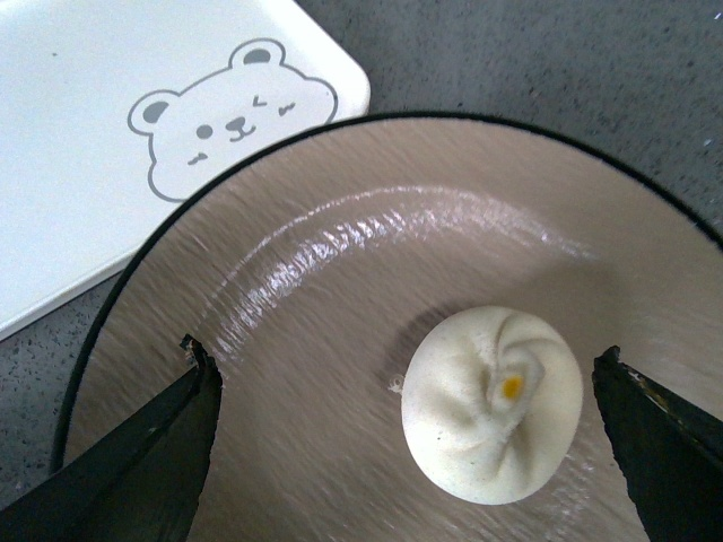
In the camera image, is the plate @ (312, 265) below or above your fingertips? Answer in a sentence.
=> In the camera image, the plate @ (312, 265) is above the fingertips.
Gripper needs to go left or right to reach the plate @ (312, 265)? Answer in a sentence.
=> The plate @ (312, 265) is positioned to the gripper's left.
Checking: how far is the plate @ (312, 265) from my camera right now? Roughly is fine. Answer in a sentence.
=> Relative to the camera, the plate @ (312, 265) sits at a depth of 18 cm.
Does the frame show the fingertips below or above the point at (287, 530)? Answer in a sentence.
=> The fingertips appear above the point at (287, 530) in the frame.
